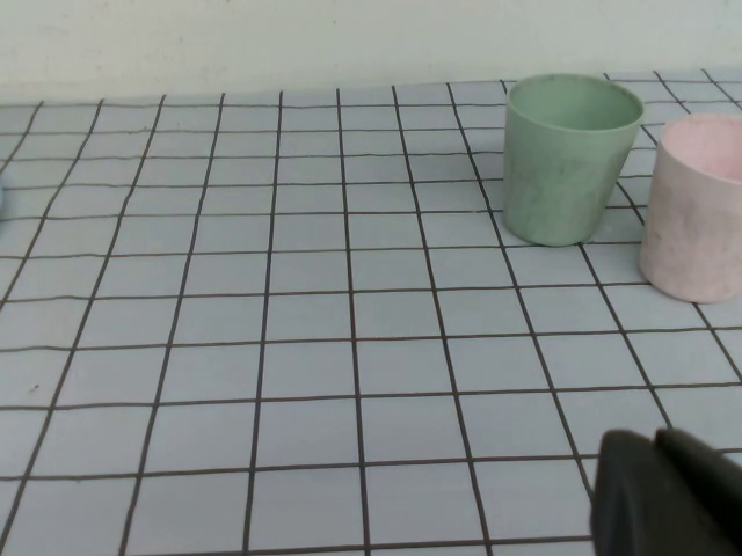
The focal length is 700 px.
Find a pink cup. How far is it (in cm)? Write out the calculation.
Position in the image: (702, 210)
Opposite edges: (690, 116), (690, 301)
Apparent size = 301 - 116 = 185 px
Actual size: about 9.6 cm
Distance = focal length * actual size / apparent size = 700 * 9.6 / 185 = 36.3 cm
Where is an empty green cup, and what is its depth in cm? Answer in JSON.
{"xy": [568, 155], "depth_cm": 35.8}
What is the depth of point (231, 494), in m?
0.275
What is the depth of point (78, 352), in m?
0.328
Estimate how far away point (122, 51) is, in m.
0.498
